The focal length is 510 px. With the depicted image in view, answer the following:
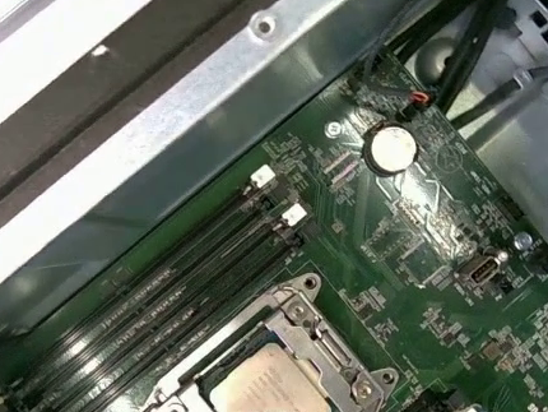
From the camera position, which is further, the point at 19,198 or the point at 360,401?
the point at 360,401

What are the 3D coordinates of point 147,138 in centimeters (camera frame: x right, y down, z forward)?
(-1.9, -1.0, 7.6)

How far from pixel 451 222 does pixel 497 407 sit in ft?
0.29

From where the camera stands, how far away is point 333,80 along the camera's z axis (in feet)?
0.77

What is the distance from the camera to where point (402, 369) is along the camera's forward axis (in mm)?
228

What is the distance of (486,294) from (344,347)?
0.07 meters

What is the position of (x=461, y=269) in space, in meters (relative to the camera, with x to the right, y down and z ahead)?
(0.084, 0.029, 0.230)

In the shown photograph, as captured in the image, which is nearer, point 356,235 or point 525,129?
point 356,235

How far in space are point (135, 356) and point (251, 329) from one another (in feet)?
0.17

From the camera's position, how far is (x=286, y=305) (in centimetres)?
22.0

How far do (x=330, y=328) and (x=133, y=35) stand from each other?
0.563 feet

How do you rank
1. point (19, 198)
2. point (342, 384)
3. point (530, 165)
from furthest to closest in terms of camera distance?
point (530, 165), point (342, 384), point (19, 198)

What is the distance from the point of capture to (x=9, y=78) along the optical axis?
24.3 cm

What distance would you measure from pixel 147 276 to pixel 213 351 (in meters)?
0.04

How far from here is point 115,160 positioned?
0.08 meters

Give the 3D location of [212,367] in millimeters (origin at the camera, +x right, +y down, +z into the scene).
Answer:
(-27, 71, 216)

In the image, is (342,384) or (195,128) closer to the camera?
(195,128)

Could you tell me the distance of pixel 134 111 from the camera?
0.250 feet

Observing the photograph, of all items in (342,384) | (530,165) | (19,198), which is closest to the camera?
(19,198)

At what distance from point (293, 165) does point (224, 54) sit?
15.3 cm

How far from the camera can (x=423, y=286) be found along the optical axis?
23.2 cm

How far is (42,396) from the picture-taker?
21.0cm

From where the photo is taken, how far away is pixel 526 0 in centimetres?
24.3
